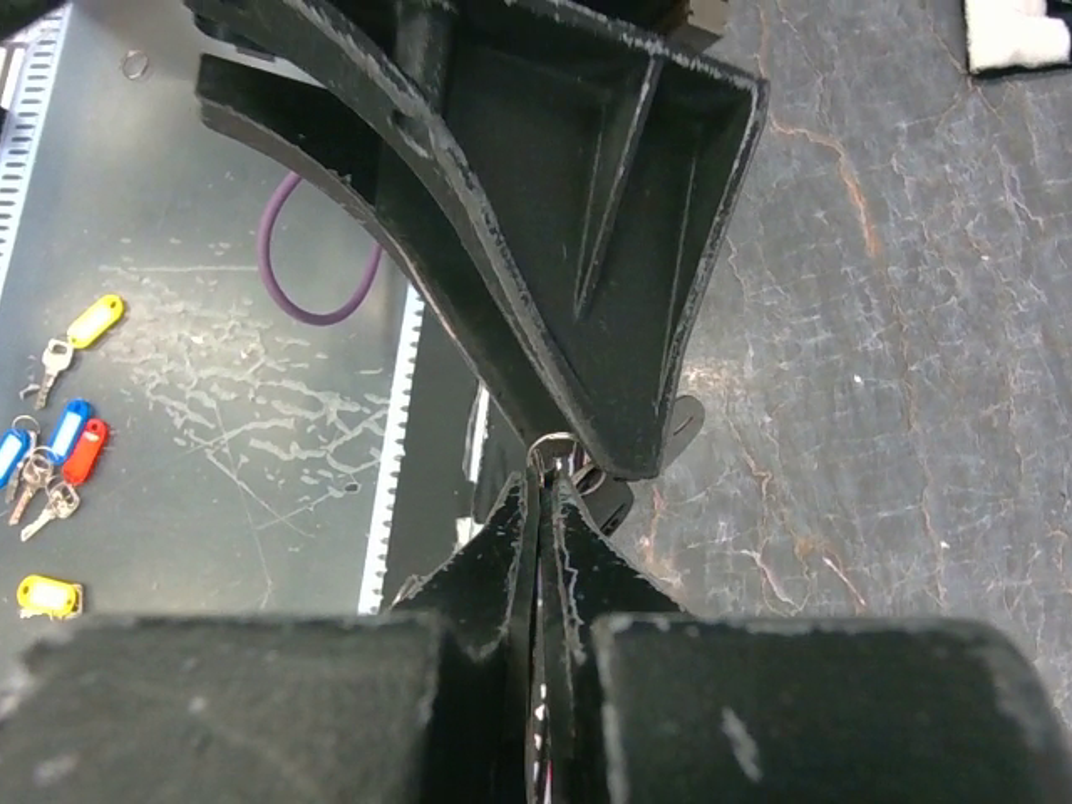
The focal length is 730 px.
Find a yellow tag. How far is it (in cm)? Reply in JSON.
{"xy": [101, 317], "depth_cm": 53.1}
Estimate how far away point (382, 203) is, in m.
0.164
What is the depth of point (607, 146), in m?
0.137
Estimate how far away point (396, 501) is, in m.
0.471
